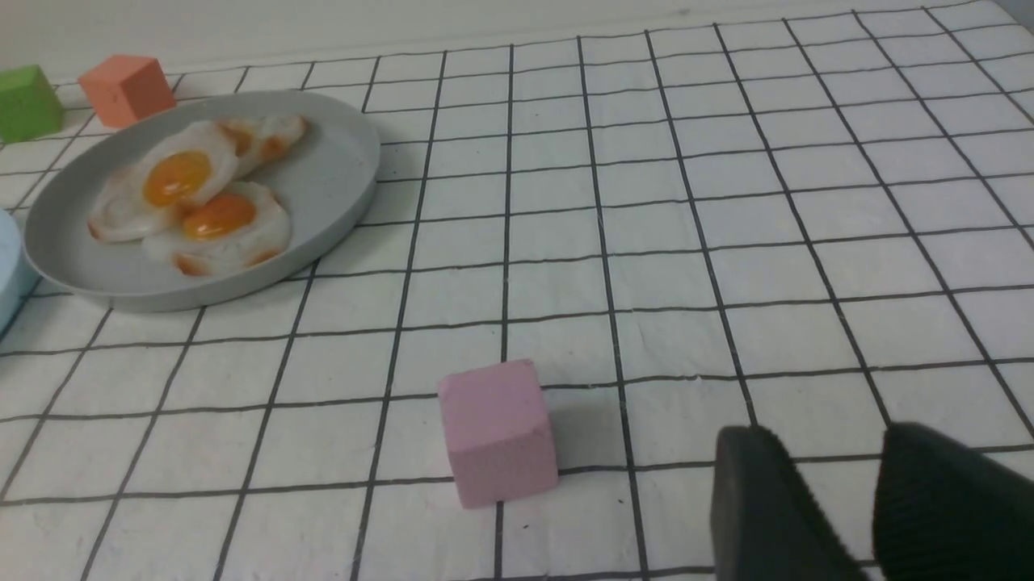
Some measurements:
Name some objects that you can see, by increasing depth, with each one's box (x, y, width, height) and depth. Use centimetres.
- pink cube: [439, 359, 119, 149]; 23.8 cm
- light blue plate: [0, 211, 39, 117]; 35.7 cm
- fried egg: [141, 182, 150, 94]; 38.4 cm
- fried egg: [87, 121, 152, 121]; 40.2 cm
- gray plate: [24, 91, 356, 220]; 41.8 cm
- fried egg: [218, 115, 89, 63]; 42.9 cm
- orange cube: [78, 55, 98, 73]; 46.5 cm
- green cube: [0, 65, 64, 78]; 47.8 cm

